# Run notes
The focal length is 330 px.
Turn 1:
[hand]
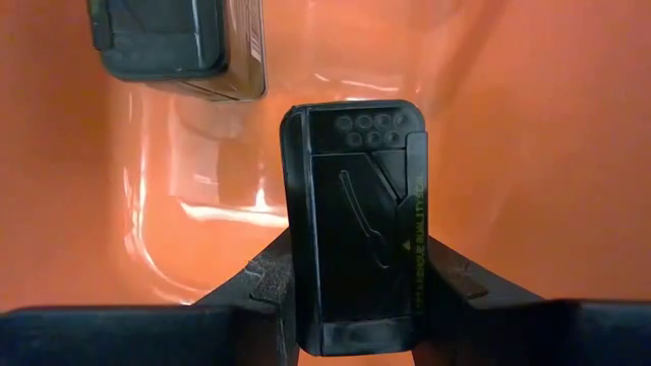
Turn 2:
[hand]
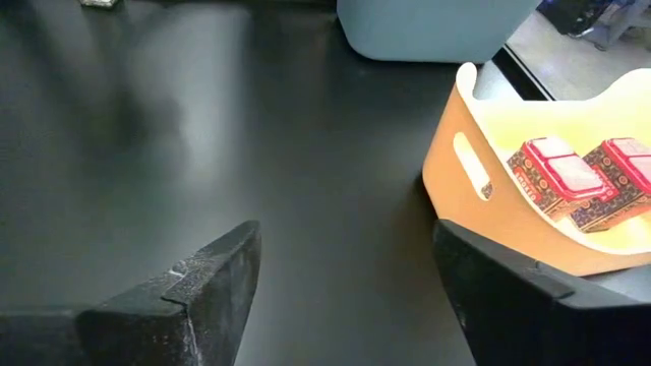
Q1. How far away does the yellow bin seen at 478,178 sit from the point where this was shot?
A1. about 0.261 metres

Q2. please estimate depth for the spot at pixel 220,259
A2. about 0.076 metres

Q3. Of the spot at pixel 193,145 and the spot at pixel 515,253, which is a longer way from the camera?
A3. the spot at pixel 193,145

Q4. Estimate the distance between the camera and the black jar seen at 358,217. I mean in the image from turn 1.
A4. about 0.071 metres

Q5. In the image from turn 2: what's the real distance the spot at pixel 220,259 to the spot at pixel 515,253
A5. about 0.071 metres

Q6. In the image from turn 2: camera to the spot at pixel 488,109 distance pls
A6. about 0.334 metres

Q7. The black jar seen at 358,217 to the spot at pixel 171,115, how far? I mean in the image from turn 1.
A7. about 0.126 metres

